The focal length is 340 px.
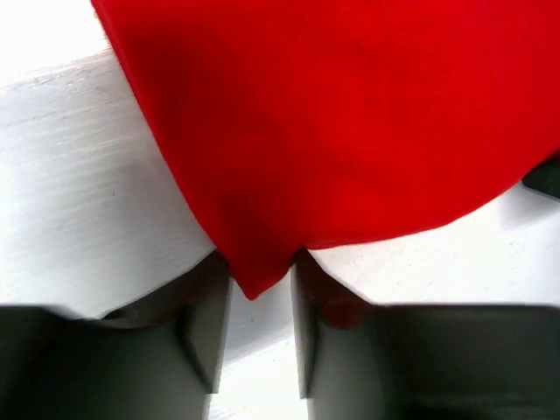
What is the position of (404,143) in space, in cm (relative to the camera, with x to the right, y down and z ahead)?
(5.9, -3.1, 15.3)

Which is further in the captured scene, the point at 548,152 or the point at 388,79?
the point at 548,152

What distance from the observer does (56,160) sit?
0.378 feet

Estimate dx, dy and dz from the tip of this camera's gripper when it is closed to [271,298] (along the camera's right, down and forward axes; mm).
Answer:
(5, 26, 22)

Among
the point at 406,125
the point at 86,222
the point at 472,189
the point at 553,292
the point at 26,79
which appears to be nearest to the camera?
the point at 26,79

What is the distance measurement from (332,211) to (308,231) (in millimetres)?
14

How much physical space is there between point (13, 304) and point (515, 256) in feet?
0.92

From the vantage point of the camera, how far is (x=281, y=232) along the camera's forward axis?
15.0cm

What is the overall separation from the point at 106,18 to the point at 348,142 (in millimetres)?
97

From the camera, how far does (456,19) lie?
0.14 m

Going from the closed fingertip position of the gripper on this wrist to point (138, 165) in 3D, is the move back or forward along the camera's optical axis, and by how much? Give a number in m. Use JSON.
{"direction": "back", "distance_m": 0.025}

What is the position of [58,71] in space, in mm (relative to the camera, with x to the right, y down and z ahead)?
(-67, -44, 105)

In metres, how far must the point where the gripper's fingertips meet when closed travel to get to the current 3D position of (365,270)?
0.07

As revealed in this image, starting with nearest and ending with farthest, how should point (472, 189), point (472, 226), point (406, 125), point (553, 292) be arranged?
point (406, 125) < point (472, 189) < point (472, 226) < point (553, 292)

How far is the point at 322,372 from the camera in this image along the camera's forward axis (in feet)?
0.23

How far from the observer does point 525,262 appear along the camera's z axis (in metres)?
0.23

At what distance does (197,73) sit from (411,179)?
0.11 meters

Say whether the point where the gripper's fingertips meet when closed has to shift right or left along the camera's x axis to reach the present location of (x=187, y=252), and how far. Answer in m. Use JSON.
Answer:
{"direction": "left", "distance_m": 0.031}

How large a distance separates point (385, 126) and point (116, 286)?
13.2cm

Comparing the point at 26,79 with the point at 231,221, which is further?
the point at 231,221

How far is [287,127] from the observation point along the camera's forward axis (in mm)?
134

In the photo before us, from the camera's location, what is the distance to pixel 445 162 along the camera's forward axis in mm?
162

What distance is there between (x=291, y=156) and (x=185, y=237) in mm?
55

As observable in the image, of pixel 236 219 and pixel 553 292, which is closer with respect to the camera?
pixel 236 219

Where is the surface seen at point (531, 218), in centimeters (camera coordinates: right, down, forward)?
(16.4, 0.3, 21.5)

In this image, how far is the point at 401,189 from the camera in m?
0.16

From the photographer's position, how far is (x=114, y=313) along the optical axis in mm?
77
